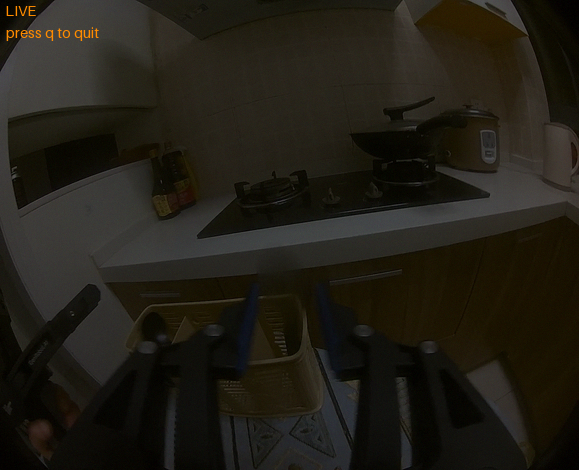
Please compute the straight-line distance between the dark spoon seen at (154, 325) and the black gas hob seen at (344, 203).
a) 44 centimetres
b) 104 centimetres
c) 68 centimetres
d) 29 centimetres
a
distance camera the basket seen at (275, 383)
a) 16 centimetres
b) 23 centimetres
a
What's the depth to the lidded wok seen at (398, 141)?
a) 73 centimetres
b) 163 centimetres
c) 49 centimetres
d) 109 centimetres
c
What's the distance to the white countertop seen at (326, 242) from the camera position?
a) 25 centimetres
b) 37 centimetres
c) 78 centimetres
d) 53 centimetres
b
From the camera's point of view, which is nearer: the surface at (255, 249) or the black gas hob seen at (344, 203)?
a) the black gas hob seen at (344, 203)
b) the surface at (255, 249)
b
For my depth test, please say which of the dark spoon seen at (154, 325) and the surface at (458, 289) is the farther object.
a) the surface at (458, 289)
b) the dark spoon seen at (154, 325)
a
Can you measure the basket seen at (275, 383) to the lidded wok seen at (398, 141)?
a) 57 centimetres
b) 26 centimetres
a
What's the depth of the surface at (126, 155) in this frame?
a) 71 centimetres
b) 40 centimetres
a
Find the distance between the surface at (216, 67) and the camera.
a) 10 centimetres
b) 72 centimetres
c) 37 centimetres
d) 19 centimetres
b
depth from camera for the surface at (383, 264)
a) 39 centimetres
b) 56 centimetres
a
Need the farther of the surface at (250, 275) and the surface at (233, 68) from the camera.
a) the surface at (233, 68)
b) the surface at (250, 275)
a
